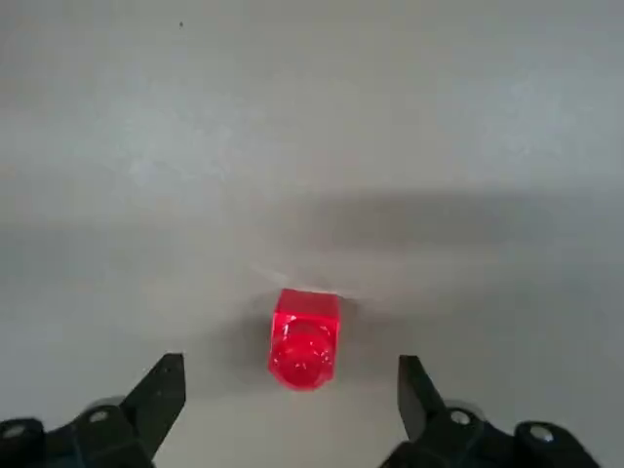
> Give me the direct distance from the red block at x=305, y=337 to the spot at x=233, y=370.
7.0 centimeters
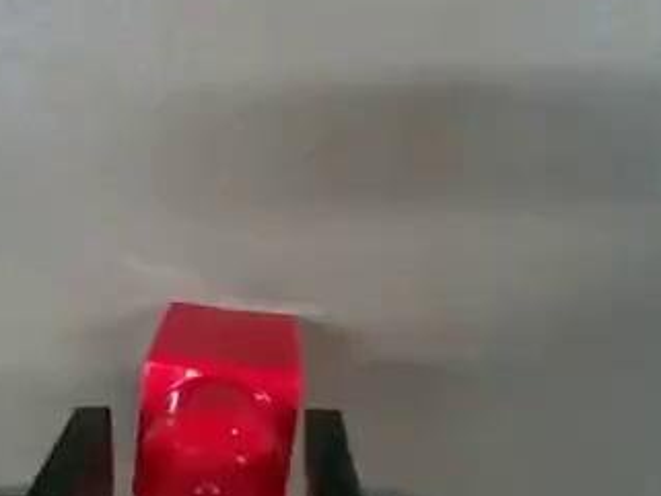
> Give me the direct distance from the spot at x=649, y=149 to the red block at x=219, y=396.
10.9 centimeters
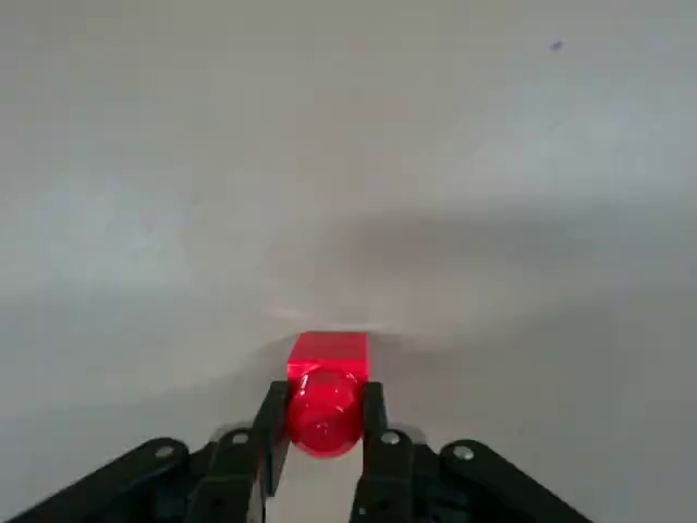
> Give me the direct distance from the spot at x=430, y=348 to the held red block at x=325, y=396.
6.7 centimeters
